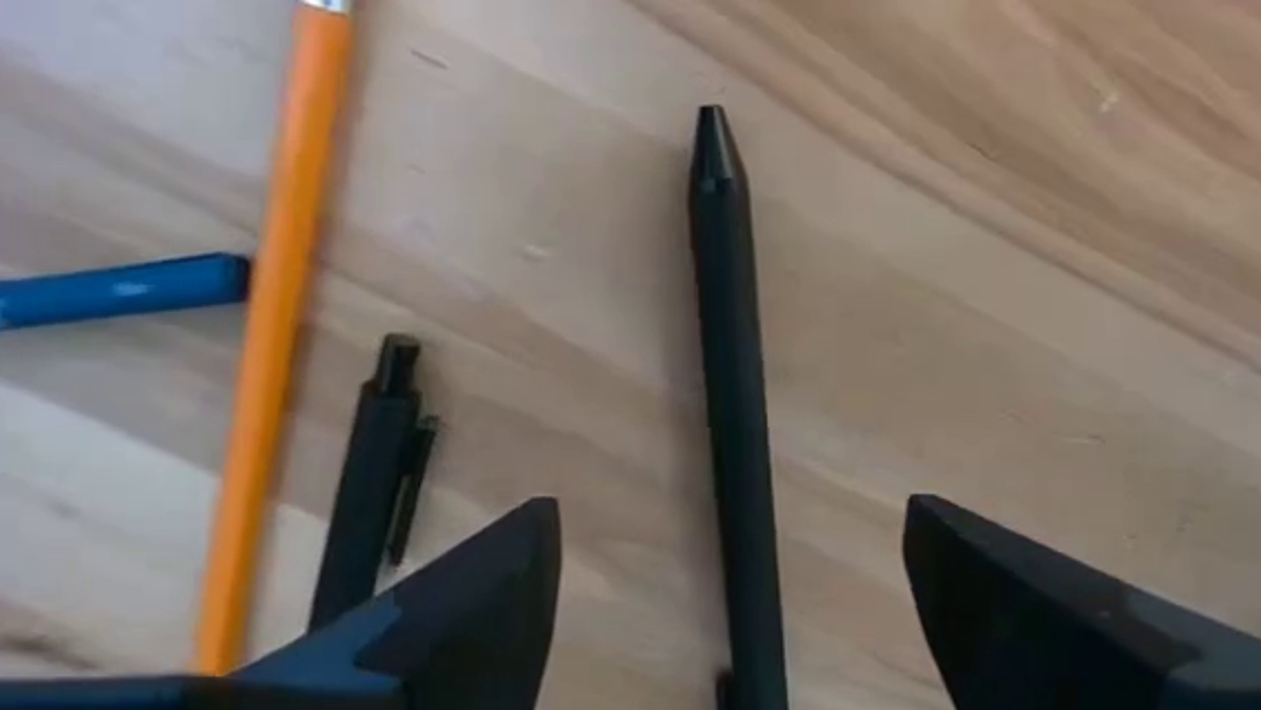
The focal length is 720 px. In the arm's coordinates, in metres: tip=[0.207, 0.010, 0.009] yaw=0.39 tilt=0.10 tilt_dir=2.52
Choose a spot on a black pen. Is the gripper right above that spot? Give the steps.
Black pen: at (737, 466)
Spot straight below the gripper: (740, 479)
Error right in the image ≈ -0.001 m
Error up in the image ≈ 0.003 m
Image right, in the arm's axes = (cos(yaw), sin(yaw)) = (cos(0.39), sin(0.39)) = (0.925, 0.380)
Image up, in the arm's axes = (-sin(yaw), cos(yaw)) = (-0.380, 0.925)
Move = error right × image right + error up × image up = -0.001 × (0.925, 0.380) + 0.003 × (-0.380, 0.925) = (-0.002, 0.002) m
Goal = tip + move = (0.207, 0.010) + (-0.002, 0.002) = (0.205, 0.012) m
Length of the move = √((-0.002)² + 0.002²) = 0.003 m
Lined up (within 0.02 m)? 0.003 < 0.02, so yes
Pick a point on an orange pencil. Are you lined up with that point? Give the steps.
Orange pencil: at (276, 312)
Spot straight below the gripper: (740, 479)
Error right in the image ≈ -0.078 m
Error up in the image ≈ 0.029 m
Image right, in the arm's axes = (cos(yaw), sin(yaw)) = (cos(0.39), sin(0.39)) = (0.925, 0.380)
Image up, in the arm's axes = (-sin(yaw), cos(yaw)) = (-0.380, 0.925)
Move = error right × image right + error up × image up = -0.078 × (0.925, 0.380) + 0.029 × (-0.380, 0.925) = (-0.083, -0.003) m
Goal = tip + move = (0.207, 0.010) + (-0.083, -0.003) = (0.124, 0.007) m
Length of the move = √((-0.083)² + (-0.003)²) = 0.083 m
Lined up (within 0.02 m)? 0.083 ≥ 0.02, so no
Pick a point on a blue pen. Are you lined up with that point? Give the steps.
Blue pen: at (85, 299)
Spot straight below the gripper: (740, 479)
Error right in the image ≈ -0.109 m
Error up in the image ≈ 0.031 m
Image right, in the arm's axes = (cos(yaw), sin(yaw)) = (cos(0.39), sin(0.39)) = (0.925, 0.380)
Image up, in the arm's axes = (-sin(yaw), cos(yaw)) = (-0.380, 0.925)
Move = error right × image right + error up × image up = -0.109 × (0.925, 0.380) + 0.031 × (-0.380, 0.925) = (-0.113, -0.013) m
Goal = tip + move = (0.207, 0.010) + (-0.113, -0.013) = (0.094, -0.003) m
Length of the move = √((-0.113)² + (-0.013)²) = 0.114 m
Lined up (within 0.02 m)? 0.114 ≥ 0.02, so no
